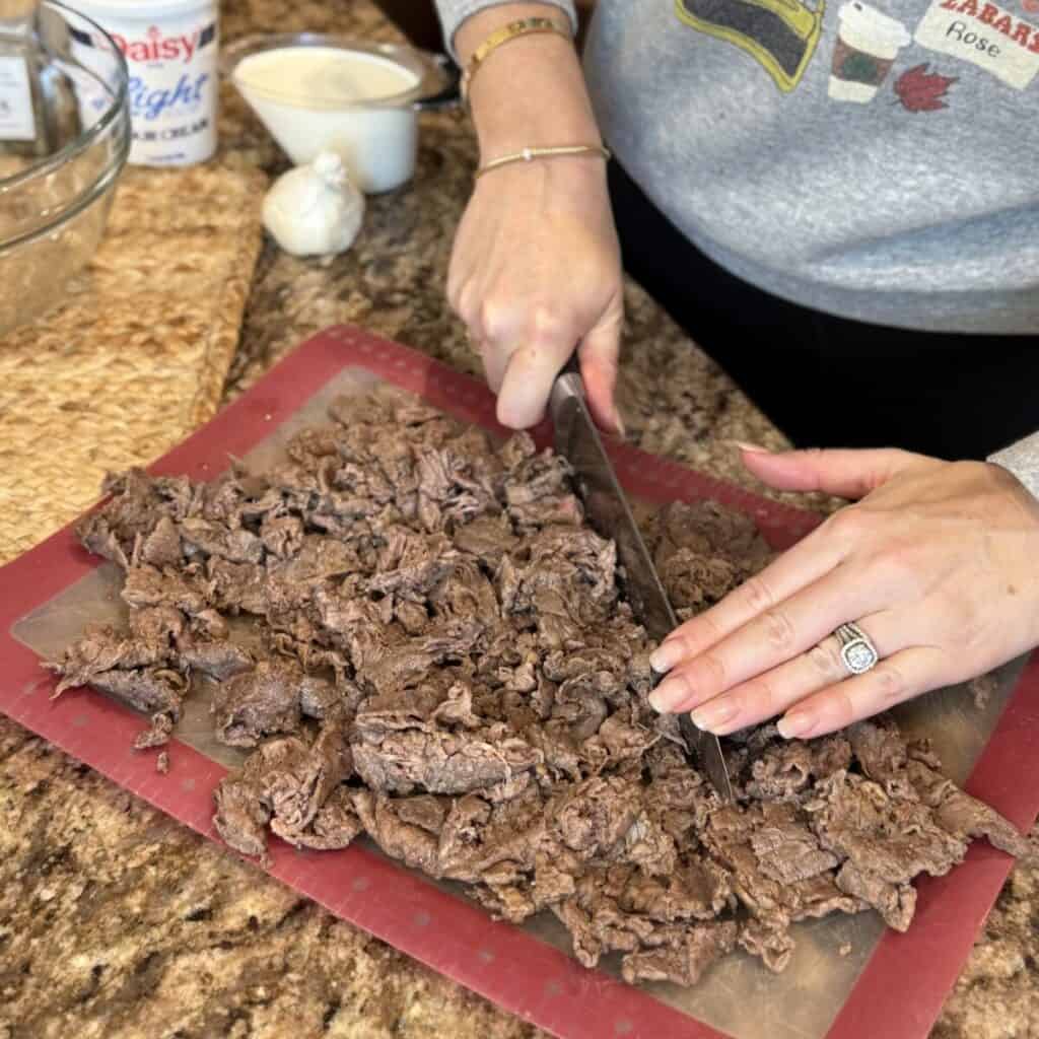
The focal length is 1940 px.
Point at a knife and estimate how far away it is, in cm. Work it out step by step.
Pixel: (626, 540)
Endpoints: (558, 378), (726, 799)
Span in pixels = sqrt((726 - 558)^2 + (799 - 378)^2) = 453 px
Physical span: about 18.1 cm
Distance from the camera = focal length * physical span / span in pixels = 1940 * 18.1 / 453 = 77.5 cm
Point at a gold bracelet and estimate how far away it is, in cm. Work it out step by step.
Pixel: (543, 155)
Endpoints: (473, 175), (607, 147)
Span in pixels = sqrt((607 - 473)^2 + (175 - 147)^2) = 137 px
Physical span: about 5.7 cm
Distance from the camera = focal length * physical span / span in pixels = 1940 * 5.7 / 137 = 80.7 cm
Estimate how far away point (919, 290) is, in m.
0.828
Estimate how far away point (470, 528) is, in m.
0.790
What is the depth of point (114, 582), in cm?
77.0
